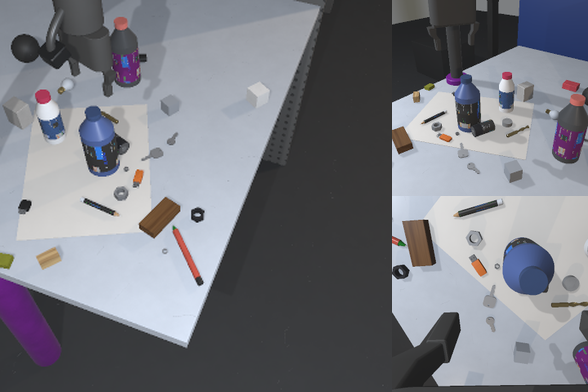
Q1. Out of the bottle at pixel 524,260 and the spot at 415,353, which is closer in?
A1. the spot at 415,353

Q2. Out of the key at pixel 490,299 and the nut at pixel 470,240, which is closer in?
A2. the nut

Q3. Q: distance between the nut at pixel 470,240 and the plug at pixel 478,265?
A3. 5.1 centimeters

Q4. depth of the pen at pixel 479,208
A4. 29.2 centimeters

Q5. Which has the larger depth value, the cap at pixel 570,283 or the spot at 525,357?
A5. the spot at 525,357

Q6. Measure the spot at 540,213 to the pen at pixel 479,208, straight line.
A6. 11.0 centimeters

